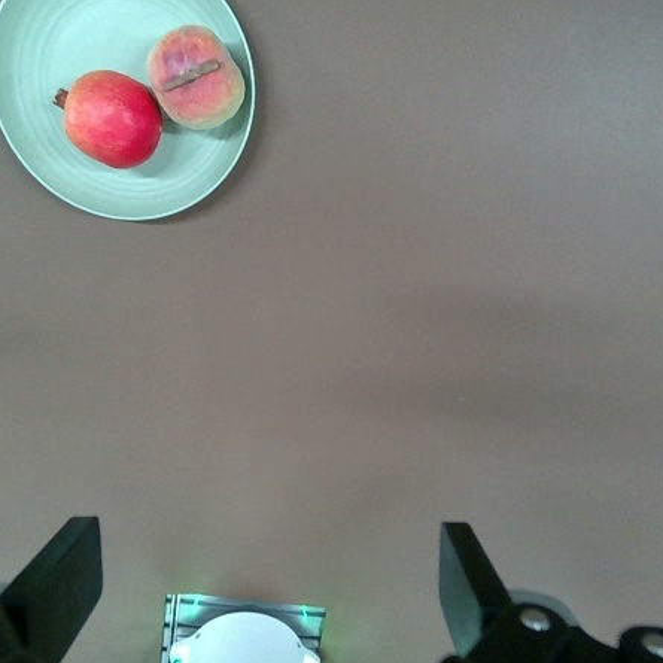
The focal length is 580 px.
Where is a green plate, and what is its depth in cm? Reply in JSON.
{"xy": [69, 21], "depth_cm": 49.3}
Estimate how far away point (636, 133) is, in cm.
53.0
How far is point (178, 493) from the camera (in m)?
0.634
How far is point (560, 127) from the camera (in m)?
0.528
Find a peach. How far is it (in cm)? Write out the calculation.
Pixel: (195, 75)
Endpoints: (158, 102), (229, 56)
Size in the image = sqrt((229 - 158)^2 + (102 - 56)^2) = 85 px
Actual size: about 6.8 cm
Depth = focal length * actual size / size in the image = 580 * 6.8 / 85 = 46.4 cm
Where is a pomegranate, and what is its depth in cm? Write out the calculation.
Pixel: (112, 112)
Endpoints: (71, 139), (154, 98)
Size in the image = sqrt((154 - 71)^2 + (139 - 98)^2) = 93 px
Actual size: about 7.4 cm
Depth = focal length * actual size / size in the image = 580 * 7.4 / 93 = 46.2 cm
